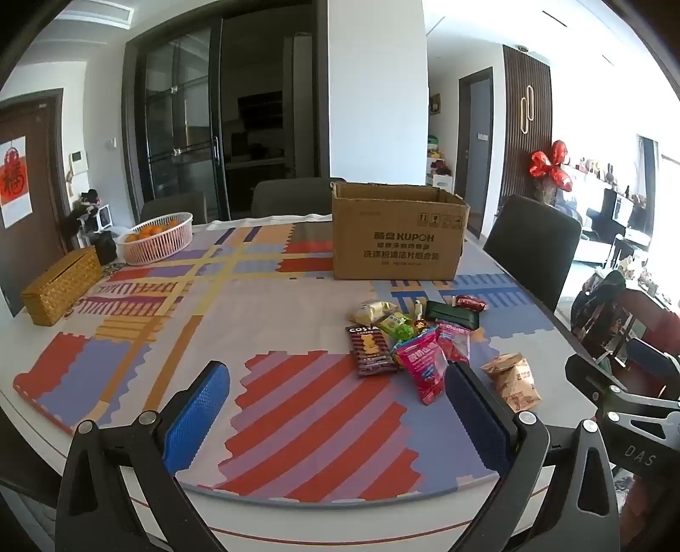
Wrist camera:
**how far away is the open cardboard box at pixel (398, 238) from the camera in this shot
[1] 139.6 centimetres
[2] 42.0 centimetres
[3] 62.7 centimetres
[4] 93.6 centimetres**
[2] 42.0 centimetres

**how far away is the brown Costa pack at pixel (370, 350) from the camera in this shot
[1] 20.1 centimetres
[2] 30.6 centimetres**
[2] 30.6 centimetres

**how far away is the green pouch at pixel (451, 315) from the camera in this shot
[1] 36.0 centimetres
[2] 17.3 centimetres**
[1] 36.0 centimetres

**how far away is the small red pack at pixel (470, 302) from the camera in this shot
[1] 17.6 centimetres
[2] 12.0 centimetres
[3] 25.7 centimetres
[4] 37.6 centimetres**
[4] 37.6 centimetres

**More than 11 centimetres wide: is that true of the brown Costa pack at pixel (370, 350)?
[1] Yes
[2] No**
[2] No

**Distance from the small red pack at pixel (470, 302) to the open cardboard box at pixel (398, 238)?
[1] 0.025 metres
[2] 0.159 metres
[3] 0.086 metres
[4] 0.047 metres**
[2] 0.159 metres

